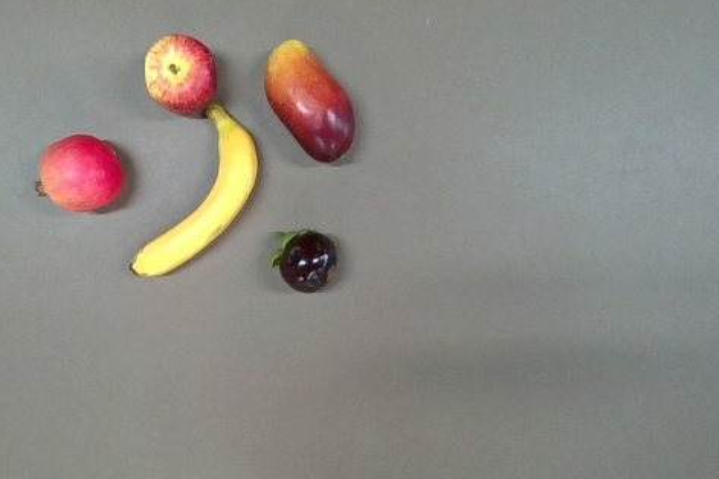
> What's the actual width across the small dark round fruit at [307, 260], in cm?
roughly 5.7 cm
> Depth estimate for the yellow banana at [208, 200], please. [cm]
roughly 59.0 cm
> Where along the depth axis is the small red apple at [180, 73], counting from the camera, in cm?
roughly 54.7 cm
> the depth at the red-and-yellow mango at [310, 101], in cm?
roughly 55.1 cm
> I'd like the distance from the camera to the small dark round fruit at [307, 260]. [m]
roughly 0.575 m
